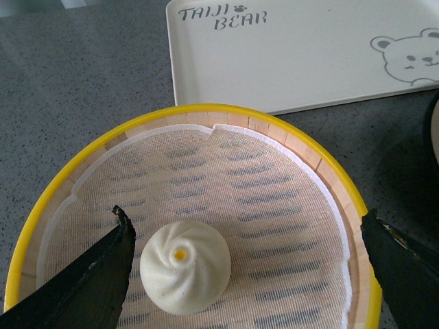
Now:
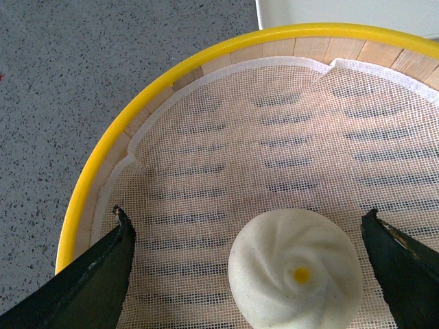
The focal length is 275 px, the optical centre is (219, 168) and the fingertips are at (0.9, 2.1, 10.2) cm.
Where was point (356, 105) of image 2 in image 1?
[234, 153]
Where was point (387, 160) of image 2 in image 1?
[254, 186]
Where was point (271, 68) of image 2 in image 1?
[175, 132]
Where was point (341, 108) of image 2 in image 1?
[225, 155]
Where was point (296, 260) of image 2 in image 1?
[177, 246]
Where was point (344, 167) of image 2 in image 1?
[226, 193]
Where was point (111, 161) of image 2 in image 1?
[58, 199]
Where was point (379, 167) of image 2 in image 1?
[249, 191]
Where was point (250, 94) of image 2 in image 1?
[163, 149]
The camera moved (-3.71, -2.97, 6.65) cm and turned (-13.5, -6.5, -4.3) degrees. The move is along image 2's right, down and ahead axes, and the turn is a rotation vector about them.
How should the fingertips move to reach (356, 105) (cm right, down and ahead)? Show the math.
In image 1: (234, 153)
Lens distortion: small
Without the rotation = (234, 153) rotated by (13.5, 6.5, 4.3) degrees = (271, 88)
Parallax in x = 271 - 356 = -85 px
Pixels from centre = 271 - 219 = 52 px
Depth = (focal length * move right - pixels from centre * move ahead) / parallax = (275 * (-3.71) - 52 * 6.65) / (-85) = (-1020.25 - 345.8) / (-85) = -1366.05 / (-85) = 16.1 cm
Right of the camera = (x - centre x) * depth / focal length = (356 - 219) * 16.1 / 275 = 8.0 cm
Down from the camera = (y - centre y) * depth / focal length = (105 - 168) * 16.1 / 275 = -3.7 cm
From the fingertips = (right, down, depth) - fingertips = (8.0, -3.7, 16.1) - (0.9, 2.1, 10.2) = (7.1, -5.8, 5.9) cm
Is that point where the fingertips would close? no
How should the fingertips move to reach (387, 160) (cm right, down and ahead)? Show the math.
In image 1: (254, 186)
Lens distortion: small
Without the rotation = (254, 186) rotated by (13.5, 6.5, 4.3) degrees = (288, 124)
Parallax in x = 288 - 387 = -99 px
Pixels from centre = 288 - 219 = 69 px
Depth = (focal length * move right - pixels from centre * move ahead) / parallax = (275 * (-3.71) - 69 * 6.65) / (-99) = (-1020.25 - 458.85) / (-99) = -1479.1 / (-99) = 14.9 cm
Right of the camera = (x - centre x) * depth / focal length = (387 - 219) * 14.9 / 275 = 9.1 cm
Down from the camera = (y - centre y) * depth / focal length = (160 - 168) * 14.9 / 275 = -0.4 cm
From the fingertips = (right, down, depth) - fingertips = (9.1, -0.4, 14.9) - (0.9, 2.1, 10.2) = (8.2, -2.5, 4.7) cm
Is that point where the fingertips would close? no
